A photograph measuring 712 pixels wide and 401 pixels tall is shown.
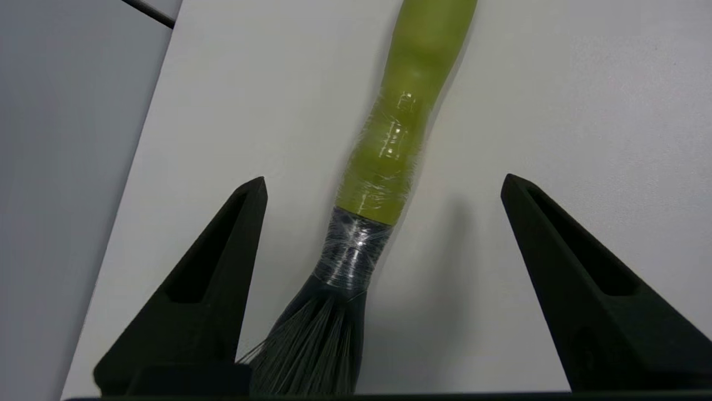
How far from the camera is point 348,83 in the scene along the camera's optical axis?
0.177 m

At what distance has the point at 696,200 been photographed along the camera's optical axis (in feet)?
0.453

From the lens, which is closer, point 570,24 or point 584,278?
point 584,278

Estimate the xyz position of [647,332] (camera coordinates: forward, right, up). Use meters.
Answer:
(0.067, 0.054, -0.024)

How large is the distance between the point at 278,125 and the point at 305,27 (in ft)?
0.169

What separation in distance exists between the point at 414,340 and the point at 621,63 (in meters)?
0.148

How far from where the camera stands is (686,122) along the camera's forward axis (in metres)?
0.138

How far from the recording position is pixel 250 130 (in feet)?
0.635

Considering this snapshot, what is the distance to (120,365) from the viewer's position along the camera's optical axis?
0.200 ft

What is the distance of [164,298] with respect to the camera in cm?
7.4

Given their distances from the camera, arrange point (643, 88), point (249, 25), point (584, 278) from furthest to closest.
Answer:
point (249, 25) → point (643, 88) → point (584, 278)

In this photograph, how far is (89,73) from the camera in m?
0.175

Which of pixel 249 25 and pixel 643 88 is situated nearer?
pixel 643 88

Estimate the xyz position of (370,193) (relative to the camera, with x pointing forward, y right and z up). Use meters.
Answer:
(0.150, 0.004, 0.005)

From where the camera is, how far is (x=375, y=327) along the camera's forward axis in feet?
0.578

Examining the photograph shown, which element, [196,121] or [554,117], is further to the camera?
[196,121]

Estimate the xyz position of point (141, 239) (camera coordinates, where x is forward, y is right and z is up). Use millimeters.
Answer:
(216, -133, -21)

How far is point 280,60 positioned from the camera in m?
0.188

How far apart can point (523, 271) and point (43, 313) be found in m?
0.259

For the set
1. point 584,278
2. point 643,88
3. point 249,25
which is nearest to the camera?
point 584,278

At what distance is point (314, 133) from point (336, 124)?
13mm

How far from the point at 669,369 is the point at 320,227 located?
14.4cm

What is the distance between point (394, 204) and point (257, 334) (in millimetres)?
108
